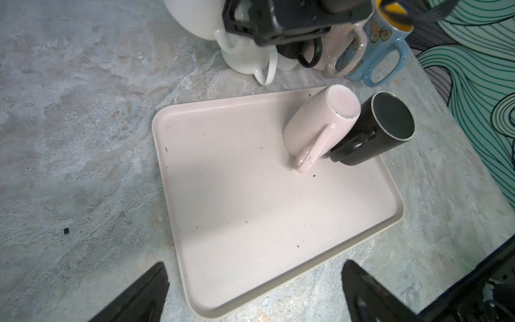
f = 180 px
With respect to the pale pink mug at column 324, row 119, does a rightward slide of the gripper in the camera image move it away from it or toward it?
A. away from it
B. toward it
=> B.
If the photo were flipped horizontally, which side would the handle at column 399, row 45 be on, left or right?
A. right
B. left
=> B.
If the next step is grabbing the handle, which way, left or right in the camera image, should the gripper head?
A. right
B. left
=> A.
